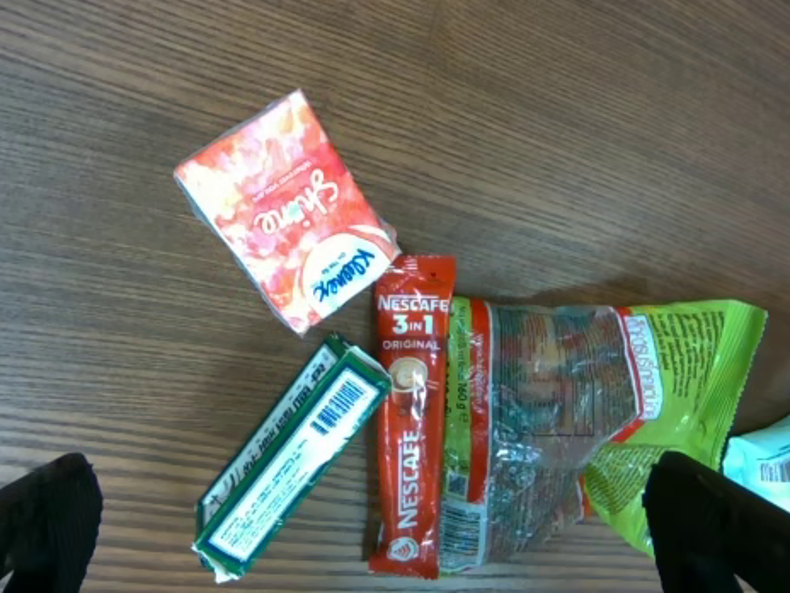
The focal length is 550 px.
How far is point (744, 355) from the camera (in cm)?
26.2
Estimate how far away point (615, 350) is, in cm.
25.0
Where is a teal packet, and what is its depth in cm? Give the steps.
Position in the image: (337, 389)
Opposite edges: (251, 436), (313, 485)
Size in pixels = √((313 − 251)² + (485 − 436)²) = 79 px
Physical size ≈ 3.3 cm
Depth = focal length × physical size / size in pixels = 550 × 3.3 / 79 = 23.0 cm
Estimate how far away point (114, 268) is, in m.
0.21
